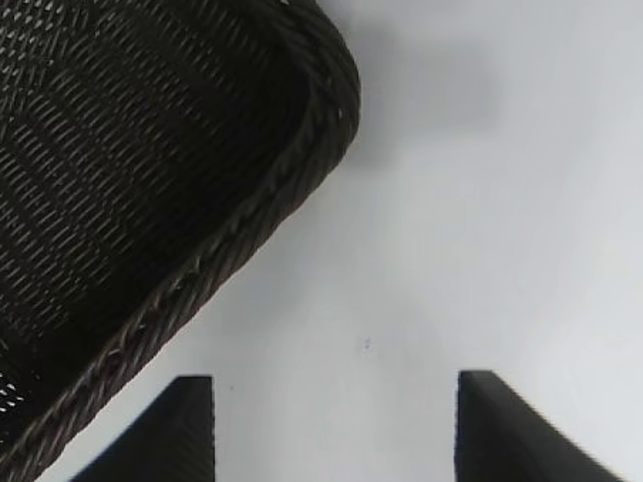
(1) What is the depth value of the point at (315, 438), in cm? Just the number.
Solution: 32.8
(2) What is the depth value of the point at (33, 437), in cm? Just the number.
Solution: 27.5
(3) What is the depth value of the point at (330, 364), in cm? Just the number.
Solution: 32.5
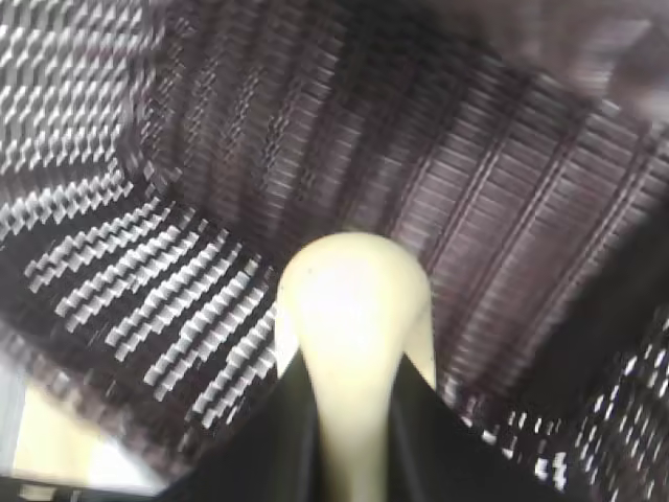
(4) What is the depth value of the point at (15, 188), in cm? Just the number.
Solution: 21.6
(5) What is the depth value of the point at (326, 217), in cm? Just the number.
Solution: 22.1
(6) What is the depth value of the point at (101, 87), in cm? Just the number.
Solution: 22.7
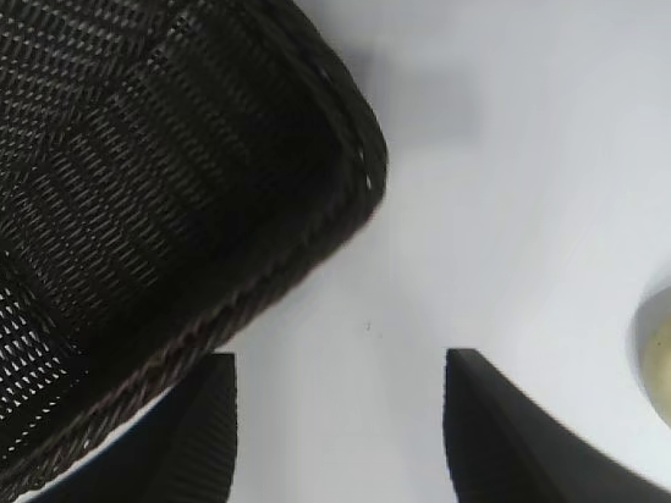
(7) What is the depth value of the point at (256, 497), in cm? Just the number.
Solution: 34.9
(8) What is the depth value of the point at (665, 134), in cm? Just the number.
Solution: 28.1
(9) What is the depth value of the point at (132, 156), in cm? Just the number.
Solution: 35.4
